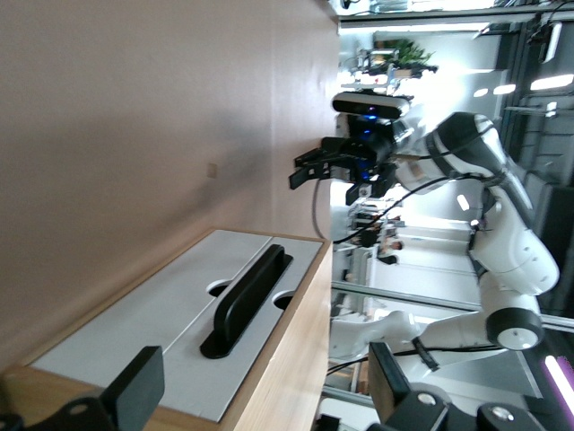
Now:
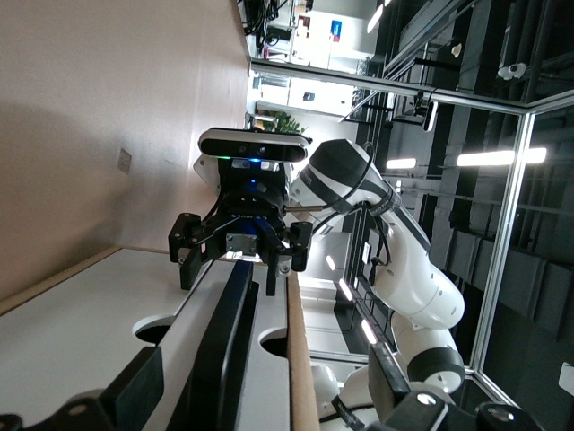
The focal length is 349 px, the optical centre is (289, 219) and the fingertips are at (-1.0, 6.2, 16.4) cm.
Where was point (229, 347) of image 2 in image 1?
[234, 305]
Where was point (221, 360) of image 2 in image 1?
[226, 311]
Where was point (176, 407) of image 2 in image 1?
[209, 334]
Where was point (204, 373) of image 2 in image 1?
[217, 317]
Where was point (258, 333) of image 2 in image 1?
[275, 293]
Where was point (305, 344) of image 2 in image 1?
[300, 300]
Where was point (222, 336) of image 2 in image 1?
[232, 298]
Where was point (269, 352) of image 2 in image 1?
[276, 306]
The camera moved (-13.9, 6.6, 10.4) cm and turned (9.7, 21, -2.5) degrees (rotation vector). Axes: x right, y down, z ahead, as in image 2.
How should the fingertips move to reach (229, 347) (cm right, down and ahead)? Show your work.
In image 1: (234, 305)
Lens distortion: small
Without the rotation = (234, 305) rotated by (-9.7, -21, 2.5) degrees = (72, 384)
Disparity in x = 72 - 229 = -157 px
Pixels from centre = 72 - 289 = -217 px
Depth = (focal length · move right - pixels from centre · move ahead) / disparity = (349 · (-13.9) - (-217) · 10.4) / (-157) = (-4851.1 - (-2256.8)) / (-157) = -2594.3 / (-157) = 16.5 cm
Right of the camera = (x - centre x) · depth / focal length = (229 - 289) · 16.5 / 349 = -2.8 cm
Down from the camera = (y - centre y) · depth / focal length = (347 - 219) · 16.5 / 349 = 6.1 cm
Offset = (right, down, depth) - fingertips = (-2.8, 6.1, 16.5) - (-1.0, 6.2, 16.4) = (-1.8, -0.1, 0.1) cm
Is that point where the fingertips would close? yes
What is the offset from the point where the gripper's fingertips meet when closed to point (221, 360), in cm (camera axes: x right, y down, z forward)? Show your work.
In image 1: (226, 311)
Lens distortion: small
Without the rotation = (226, 311) rotated by (-9.7, -21, 2.5) degrees = (60, 393)
Disparity in x = 60 - 221 = -161 px
Pixels from centre = 60 - 289 = -229 px
Depth = (focal length · move right - pixels from centre · move ahead) / disparity = (349 · (-13.9) - (-229) · 10.4) / (-161) = (-4851.1 - (-2381.6)) / (-161) = -2469.5 / (-161) = 15.3 cm
Right of the camera = (x - centre x) · depth / focal length = (221 - 289) · 15.3 / 349 = -3.0 cm
Down from the camera = (y - centre y) · depth / focal length = (360 - 219) · 15.3 / 349 = 6.2 cm
Offset = (right, down, depth) - fingertips = (-3.0, 6.2, 15.3) - (-1.0, 6.2, 16.4) = (-2.0, 0.0, -1.1) cm
Is that point where the fingertips would close? yes
